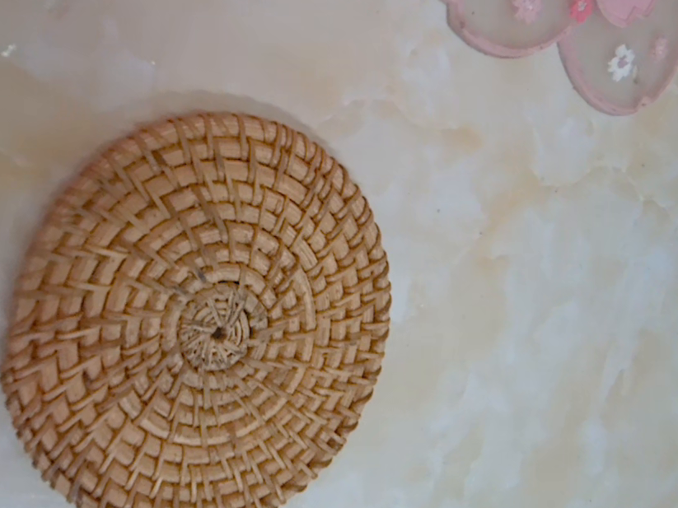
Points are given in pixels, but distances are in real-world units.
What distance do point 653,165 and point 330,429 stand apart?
16.0cm

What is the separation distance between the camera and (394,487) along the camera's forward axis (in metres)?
0.195

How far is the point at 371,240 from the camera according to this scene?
166 millimetres

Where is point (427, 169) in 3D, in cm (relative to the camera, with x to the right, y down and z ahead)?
(2.5, -2.5, 17.9)

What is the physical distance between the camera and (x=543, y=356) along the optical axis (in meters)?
0.223

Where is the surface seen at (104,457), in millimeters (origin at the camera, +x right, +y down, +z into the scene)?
(-59, 48, 132)

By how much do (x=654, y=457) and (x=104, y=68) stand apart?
27.3cm

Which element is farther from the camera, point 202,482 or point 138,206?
point 202,482

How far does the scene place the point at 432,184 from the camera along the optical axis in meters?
0.181

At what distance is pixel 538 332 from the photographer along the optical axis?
220 mm

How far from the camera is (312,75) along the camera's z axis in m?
0.151

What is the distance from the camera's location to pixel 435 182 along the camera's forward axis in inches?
7.13

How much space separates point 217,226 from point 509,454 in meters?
0.147

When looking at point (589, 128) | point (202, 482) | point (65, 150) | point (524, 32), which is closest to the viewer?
point (65, 150)

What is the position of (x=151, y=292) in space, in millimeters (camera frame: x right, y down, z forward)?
(-47, 9, 132)

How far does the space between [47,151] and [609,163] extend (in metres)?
0.195

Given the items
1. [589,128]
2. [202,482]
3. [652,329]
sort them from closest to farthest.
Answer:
[202,482], [589,128], [652,329]

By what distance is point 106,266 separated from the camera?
12.4cm

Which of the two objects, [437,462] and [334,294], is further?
[437,462]

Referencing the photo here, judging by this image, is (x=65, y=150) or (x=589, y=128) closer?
(x=65, y=150)

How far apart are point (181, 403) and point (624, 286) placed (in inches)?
7.16

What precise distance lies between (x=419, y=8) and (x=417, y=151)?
0.039m

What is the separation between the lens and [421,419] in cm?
19.6
